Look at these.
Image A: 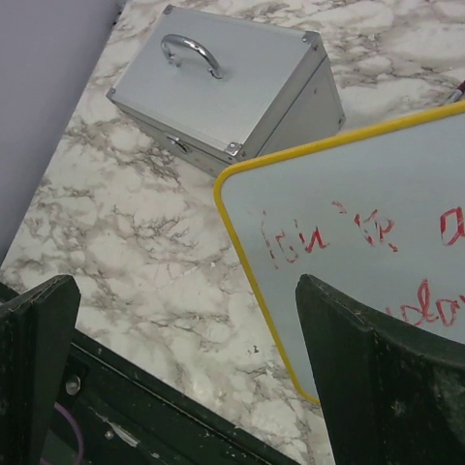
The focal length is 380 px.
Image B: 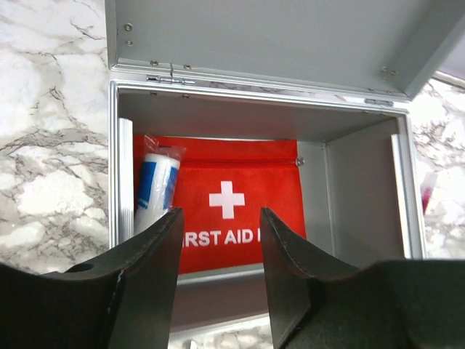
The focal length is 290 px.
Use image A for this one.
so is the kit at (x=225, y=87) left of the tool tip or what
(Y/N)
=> N
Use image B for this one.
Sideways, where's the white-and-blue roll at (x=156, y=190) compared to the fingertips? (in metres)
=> Left 0.059 m
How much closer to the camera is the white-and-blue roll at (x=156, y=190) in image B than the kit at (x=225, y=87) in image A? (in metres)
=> 0.188 m
